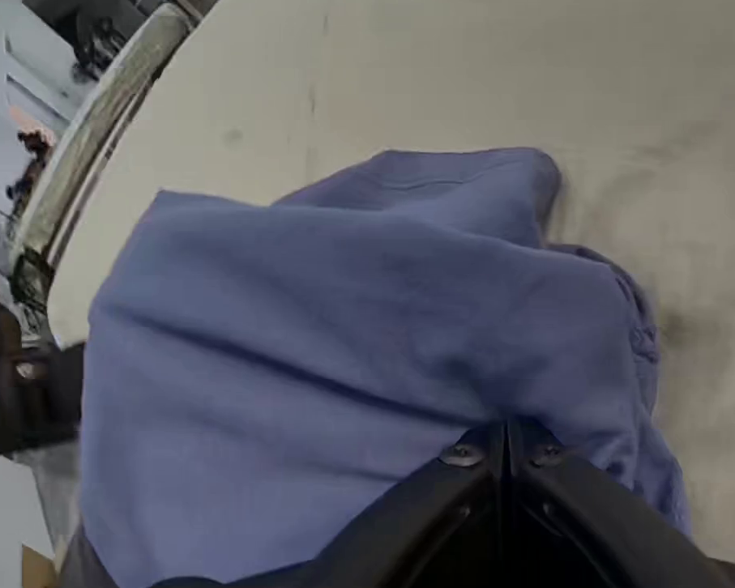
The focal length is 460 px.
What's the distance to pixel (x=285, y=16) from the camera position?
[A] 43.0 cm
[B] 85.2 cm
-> A
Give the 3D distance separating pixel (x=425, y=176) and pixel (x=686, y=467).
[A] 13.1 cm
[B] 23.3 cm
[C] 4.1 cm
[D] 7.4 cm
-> A
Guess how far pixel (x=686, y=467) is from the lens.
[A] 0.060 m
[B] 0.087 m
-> B
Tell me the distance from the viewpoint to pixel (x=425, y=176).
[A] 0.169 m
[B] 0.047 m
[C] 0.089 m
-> A
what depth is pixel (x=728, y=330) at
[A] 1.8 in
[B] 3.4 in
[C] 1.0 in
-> B
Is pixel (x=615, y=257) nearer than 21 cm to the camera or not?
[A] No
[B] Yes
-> B
